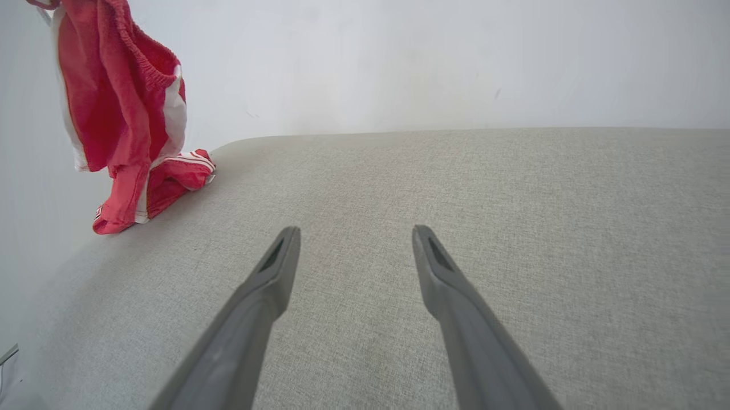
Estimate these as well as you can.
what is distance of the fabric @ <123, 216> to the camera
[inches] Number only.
14.6
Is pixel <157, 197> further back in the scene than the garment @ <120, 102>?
yes
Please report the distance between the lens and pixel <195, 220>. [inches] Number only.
13.6
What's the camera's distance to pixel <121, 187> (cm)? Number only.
34.6
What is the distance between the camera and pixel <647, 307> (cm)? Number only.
15.2
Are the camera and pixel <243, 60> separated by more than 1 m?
no
